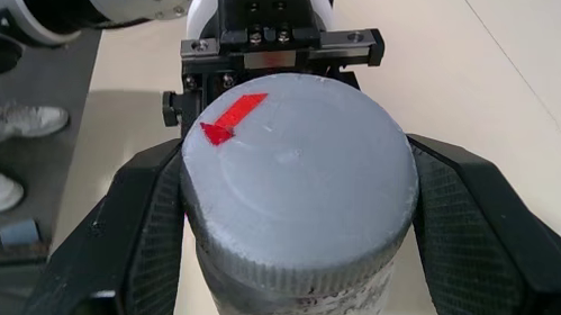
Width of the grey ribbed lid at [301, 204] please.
approximately 4.5 centimeters
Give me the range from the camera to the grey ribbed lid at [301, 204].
approximately 8.0 centimeters
